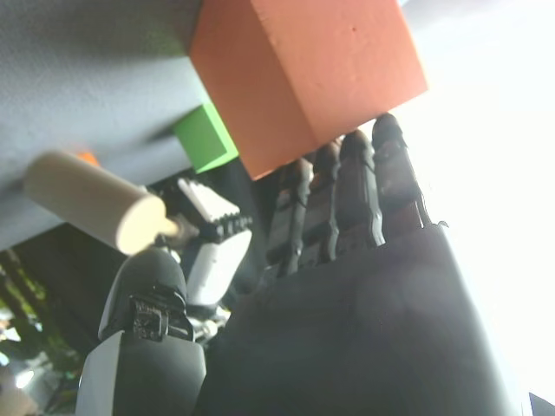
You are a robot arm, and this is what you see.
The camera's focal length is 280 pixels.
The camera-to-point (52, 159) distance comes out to 252 millimeters.
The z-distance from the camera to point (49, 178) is 252 millimeters.
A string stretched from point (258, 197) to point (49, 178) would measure 591 millimeters.
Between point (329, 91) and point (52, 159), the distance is 257 millimeters.
